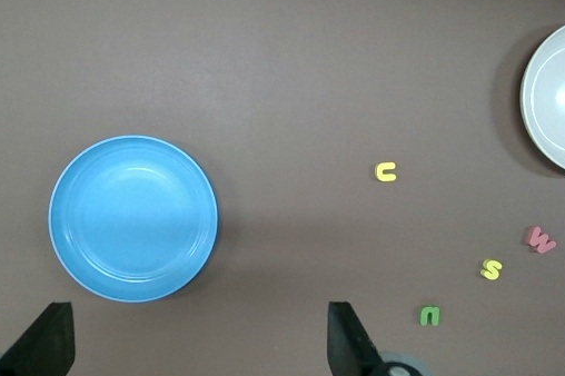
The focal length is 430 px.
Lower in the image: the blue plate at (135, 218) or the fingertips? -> In the image, the fingertips appear lower than the blue plate at (135, 218).
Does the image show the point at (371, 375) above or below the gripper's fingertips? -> In the image, the point at (371, 375) is below the gripper's fingertips.
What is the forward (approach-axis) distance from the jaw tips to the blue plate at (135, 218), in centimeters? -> The blue plate at (135, 218) is 35.7 centimeters ahead.
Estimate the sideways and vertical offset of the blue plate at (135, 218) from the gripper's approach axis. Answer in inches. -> The gripper should go 4.1 inches to the left and 2.2 inches down.
